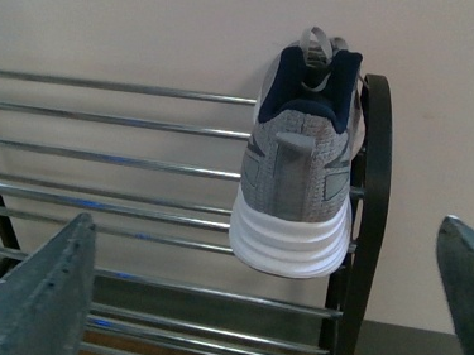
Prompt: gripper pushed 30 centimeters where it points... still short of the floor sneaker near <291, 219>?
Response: No

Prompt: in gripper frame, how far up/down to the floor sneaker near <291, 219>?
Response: Down by 13.5 centimeters

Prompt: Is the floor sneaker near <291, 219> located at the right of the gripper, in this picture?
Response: Yes

